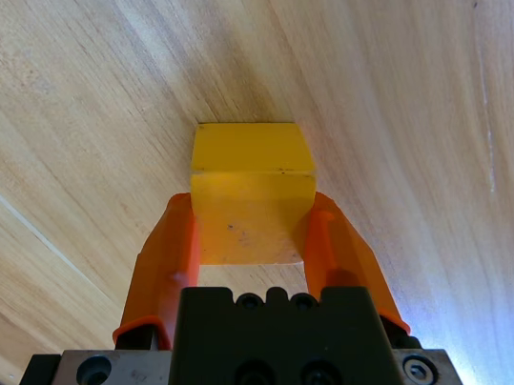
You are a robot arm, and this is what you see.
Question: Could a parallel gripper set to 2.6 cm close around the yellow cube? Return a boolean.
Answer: False

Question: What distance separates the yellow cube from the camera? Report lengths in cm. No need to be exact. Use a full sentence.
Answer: As far as I can tell, the yellow cube is 12 cm from the camera.

